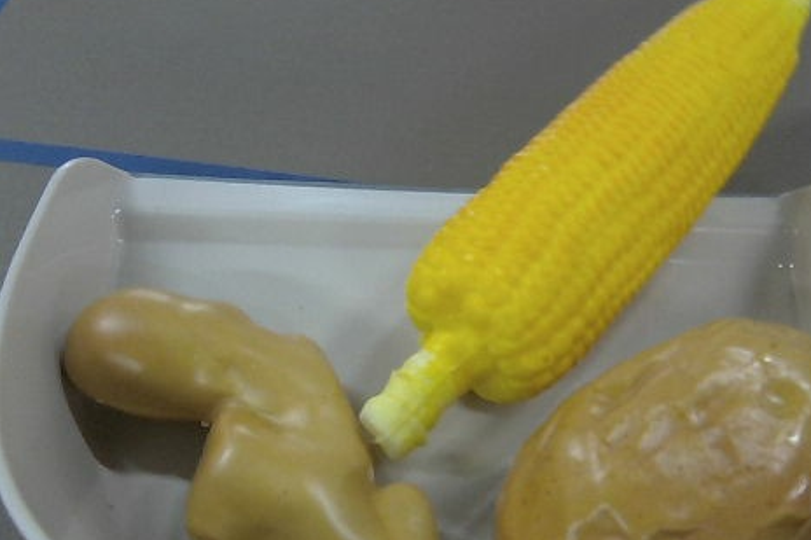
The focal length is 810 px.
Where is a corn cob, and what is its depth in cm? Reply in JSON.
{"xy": [516, 287], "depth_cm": 20.0}
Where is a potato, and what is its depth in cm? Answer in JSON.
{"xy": [687, 472], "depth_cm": 16.0}
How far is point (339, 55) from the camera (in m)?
0.314
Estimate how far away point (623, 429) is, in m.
0.168
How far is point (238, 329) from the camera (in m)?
0.205
